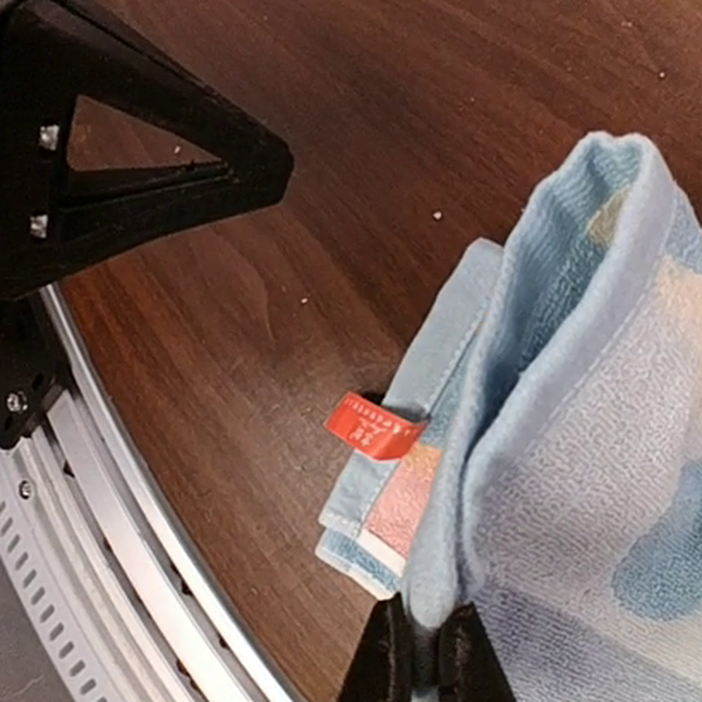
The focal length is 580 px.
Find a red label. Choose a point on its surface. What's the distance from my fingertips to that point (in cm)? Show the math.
Where the fingertips would meet: pixel (426, 624), depth ≈ 9.2 cm
Red label: pixel (376, 431), depth ≈ 18.0 cm
Forward = object depth - fingertip depth = 18.0 - 9.2 = 8.8 cm
Right of the fingertips ≈ -1.4 cm
Down from the fingertips ≈ -1.7 cm
Total distance = √(forward² + right² + down²) = √(8.8² + (-1.4)² + (-1.7)²) = 9.1 cm
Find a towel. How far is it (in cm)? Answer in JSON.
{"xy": [685, 538], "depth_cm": 14.0}
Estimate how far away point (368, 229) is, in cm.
22.5
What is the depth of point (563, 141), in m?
0.21
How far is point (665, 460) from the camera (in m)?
0.13
